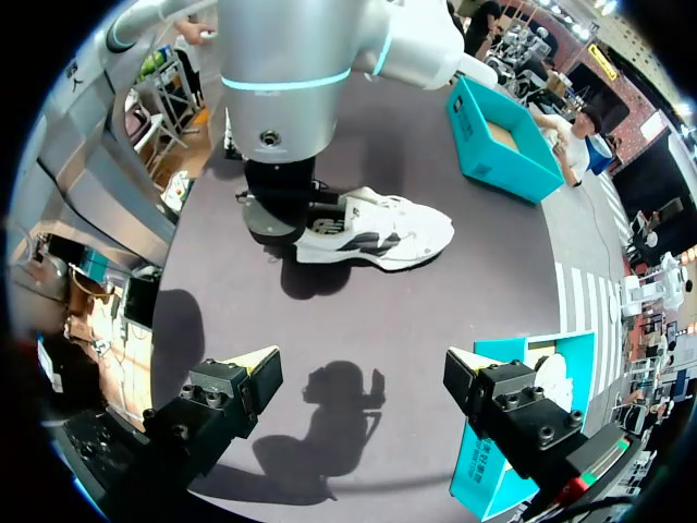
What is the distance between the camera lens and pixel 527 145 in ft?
1.86

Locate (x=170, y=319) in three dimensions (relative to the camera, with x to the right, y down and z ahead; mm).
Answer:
(-370, 99, 314)

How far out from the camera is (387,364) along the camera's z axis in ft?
1.20

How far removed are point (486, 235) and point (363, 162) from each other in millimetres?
330

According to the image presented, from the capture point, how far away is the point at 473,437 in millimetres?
311

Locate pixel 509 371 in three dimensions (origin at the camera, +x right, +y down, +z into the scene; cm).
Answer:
(5.5, 3.9, 6.7)

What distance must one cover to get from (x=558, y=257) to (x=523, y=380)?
234.9 centimetres

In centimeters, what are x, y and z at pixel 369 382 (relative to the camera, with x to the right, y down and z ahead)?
(1.0, 19.3, 35.2)

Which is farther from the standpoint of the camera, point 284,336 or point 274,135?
point 284,336

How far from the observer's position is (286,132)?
0.14 metres

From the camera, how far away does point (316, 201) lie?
28.1 cm

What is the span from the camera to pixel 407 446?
32.4cm

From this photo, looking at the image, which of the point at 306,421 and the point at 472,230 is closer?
the point at 306,421

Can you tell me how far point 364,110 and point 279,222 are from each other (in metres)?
0.53

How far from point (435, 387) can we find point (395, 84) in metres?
0.92

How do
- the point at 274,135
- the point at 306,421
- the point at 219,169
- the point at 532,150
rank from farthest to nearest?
the point at 532,150 → the point at 219,169 → the point at 306,421 → the point at 274,135

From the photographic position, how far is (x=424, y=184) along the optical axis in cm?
48.8

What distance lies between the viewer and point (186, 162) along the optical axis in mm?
1211

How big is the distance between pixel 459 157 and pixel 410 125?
0.16 meters

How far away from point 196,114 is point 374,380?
2.52m

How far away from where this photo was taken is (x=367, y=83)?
0.60 metres

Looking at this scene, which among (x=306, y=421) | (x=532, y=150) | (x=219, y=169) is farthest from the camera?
(x=532, y=150)
